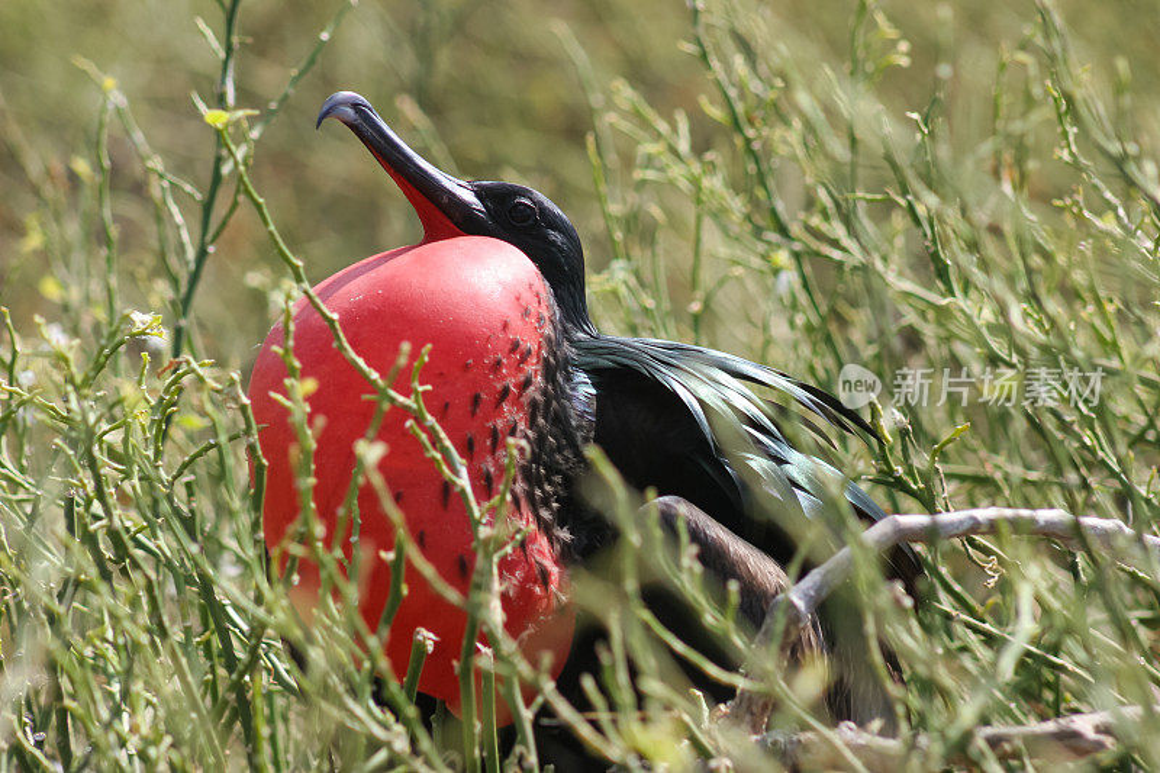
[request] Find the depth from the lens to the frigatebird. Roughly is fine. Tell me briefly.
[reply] 1064 mm.
